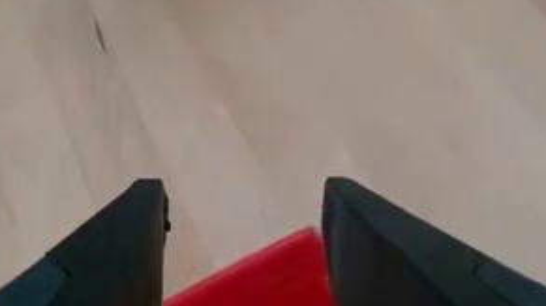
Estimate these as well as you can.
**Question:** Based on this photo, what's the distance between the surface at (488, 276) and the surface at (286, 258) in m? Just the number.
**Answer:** 0.159

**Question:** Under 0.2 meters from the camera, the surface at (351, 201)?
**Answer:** Yes

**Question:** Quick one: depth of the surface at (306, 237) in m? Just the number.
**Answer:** 0.226

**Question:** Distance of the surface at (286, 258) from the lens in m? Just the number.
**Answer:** 0.231

